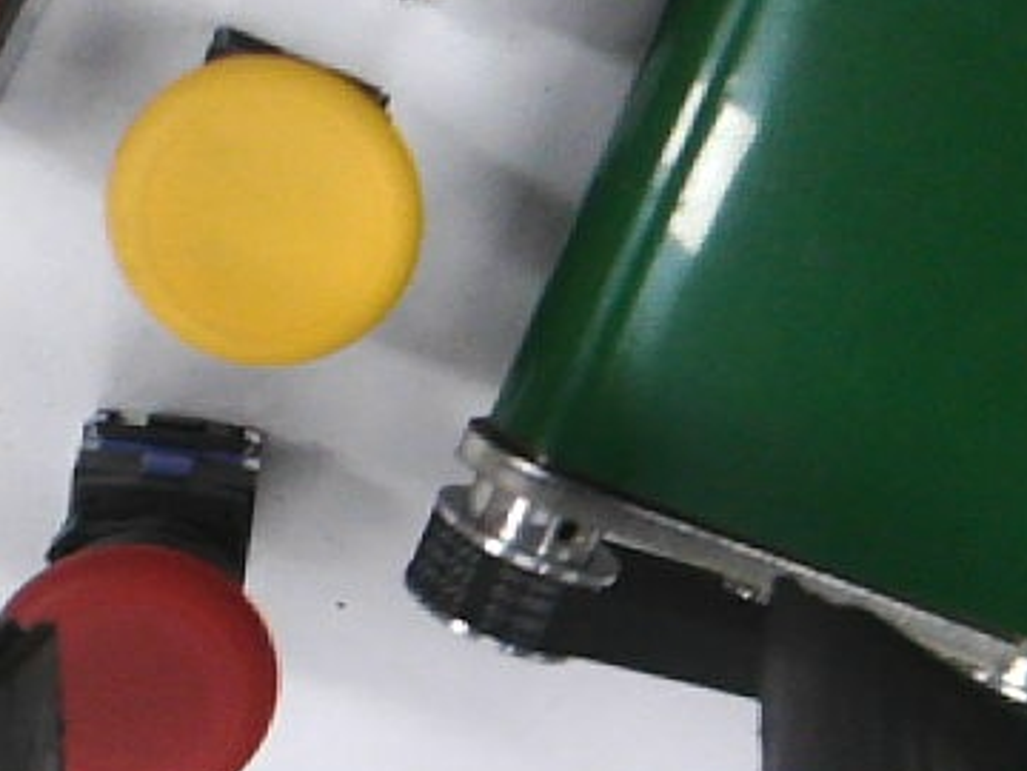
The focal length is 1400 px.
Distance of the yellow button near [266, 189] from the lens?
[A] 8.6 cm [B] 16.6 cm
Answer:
[B] 16.6 cm
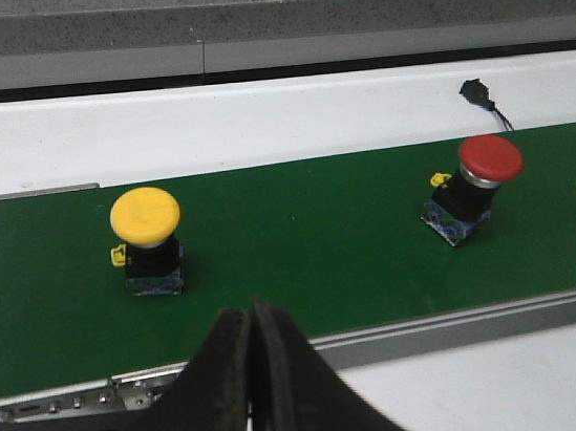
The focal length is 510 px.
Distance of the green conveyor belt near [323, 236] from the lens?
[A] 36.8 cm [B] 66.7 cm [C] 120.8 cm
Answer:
[A] 36.8 cm
